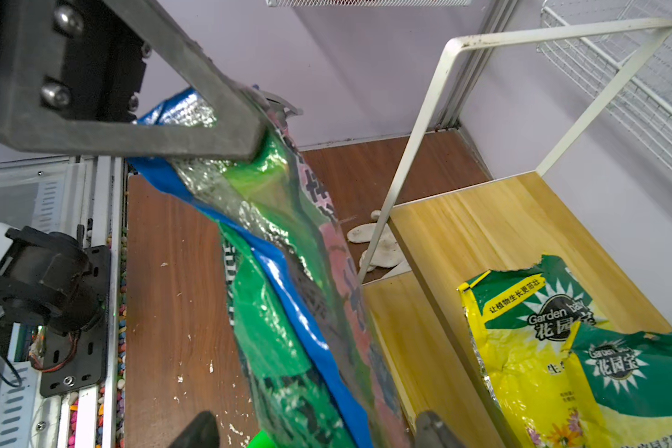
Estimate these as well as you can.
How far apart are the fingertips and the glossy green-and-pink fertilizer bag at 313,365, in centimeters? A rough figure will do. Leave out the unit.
2
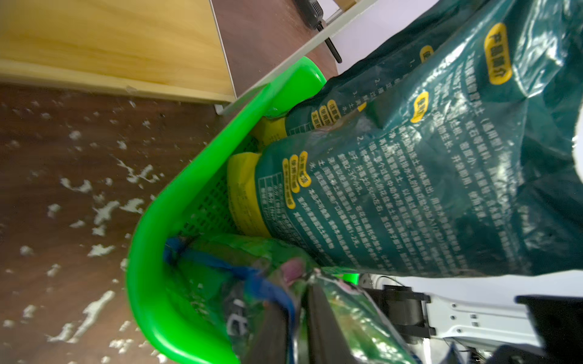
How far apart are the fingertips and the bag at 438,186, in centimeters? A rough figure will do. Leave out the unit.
11
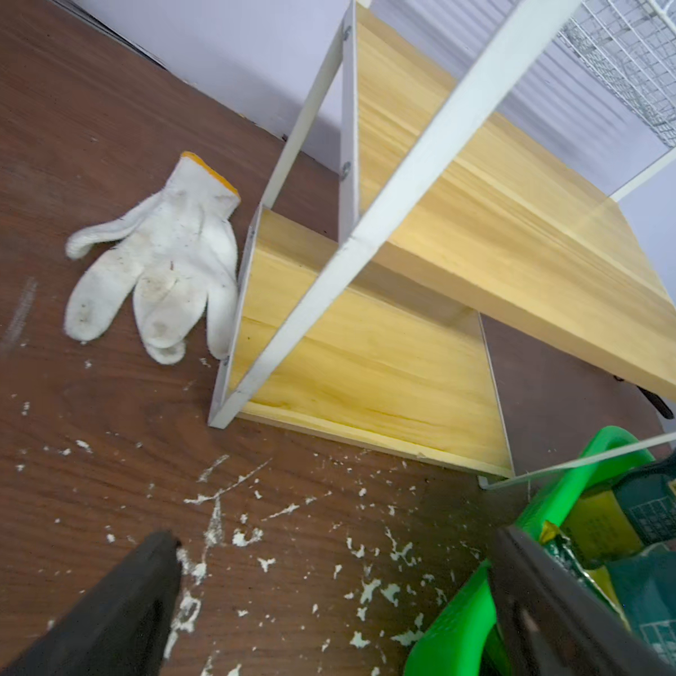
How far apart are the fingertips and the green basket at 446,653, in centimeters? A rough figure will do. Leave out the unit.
18
